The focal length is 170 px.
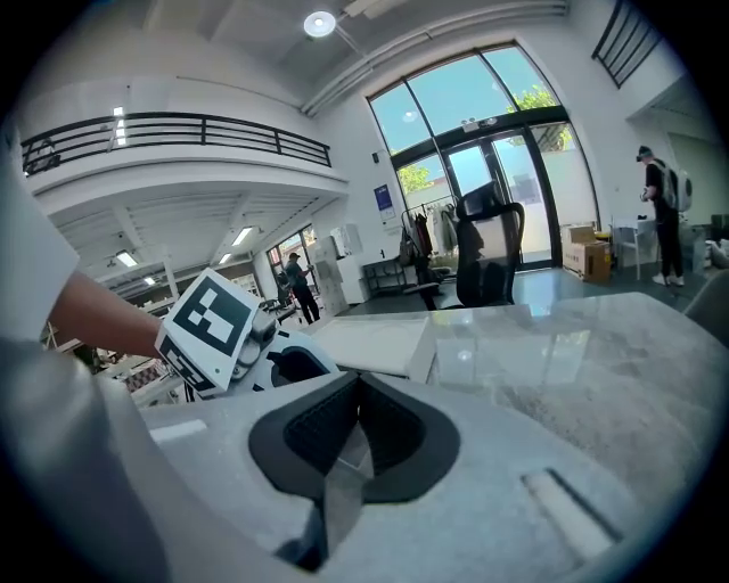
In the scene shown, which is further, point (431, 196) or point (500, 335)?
point (431, 196)

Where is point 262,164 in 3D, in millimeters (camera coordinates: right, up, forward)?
(-1415, 1738, 1904)

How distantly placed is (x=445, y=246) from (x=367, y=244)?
1.581 m

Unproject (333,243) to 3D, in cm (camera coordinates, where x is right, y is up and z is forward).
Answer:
(-62.8, 93.9, 349.1)

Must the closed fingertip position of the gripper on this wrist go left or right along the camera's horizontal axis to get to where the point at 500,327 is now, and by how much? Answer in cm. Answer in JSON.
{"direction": "right", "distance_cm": 31.1}

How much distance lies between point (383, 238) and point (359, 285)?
103.1 centimetres

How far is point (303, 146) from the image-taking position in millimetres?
2731

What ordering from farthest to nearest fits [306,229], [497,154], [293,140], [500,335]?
[306,229], [293,140], [497,154], [500,335]

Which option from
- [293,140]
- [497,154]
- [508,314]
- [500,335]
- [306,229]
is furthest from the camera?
[306,229]

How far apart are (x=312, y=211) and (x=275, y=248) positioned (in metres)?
1.722

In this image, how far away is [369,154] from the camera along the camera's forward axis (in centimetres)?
291.2

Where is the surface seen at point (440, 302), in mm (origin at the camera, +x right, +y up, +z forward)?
(1116, -207, 2368)

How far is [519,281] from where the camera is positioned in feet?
6.507

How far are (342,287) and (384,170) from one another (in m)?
2.474

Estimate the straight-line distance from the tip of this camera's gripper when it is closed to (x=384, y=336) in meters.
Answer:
0.206

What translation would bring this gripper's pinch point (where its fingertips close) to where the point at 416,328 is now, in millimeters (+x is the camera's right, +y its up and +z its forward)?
(101, -19, 188)

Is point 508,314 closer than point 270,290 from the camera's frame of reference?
Yes

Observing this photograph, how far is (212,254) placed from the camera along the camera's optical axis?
396.1 cm

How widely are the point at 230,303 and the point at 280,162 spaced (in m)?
2.983

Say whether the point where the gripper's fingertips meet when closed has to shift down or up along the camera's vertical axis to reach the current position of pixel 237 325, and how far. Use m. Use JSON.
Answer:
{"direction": "up", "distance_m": 0.022}

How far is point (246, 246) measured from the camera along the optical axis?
4592mm

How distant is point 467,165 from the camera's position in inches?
91.79

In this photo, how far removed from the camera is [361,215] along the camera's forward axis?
11.143 ft

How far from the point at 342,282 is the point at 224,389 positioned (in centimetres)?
343.2

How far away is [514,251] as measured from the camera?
62.7 cm

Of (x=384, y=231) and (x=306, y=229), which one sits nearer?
(x=384, y=231)

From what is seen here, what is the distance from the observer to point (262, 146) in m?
2.086
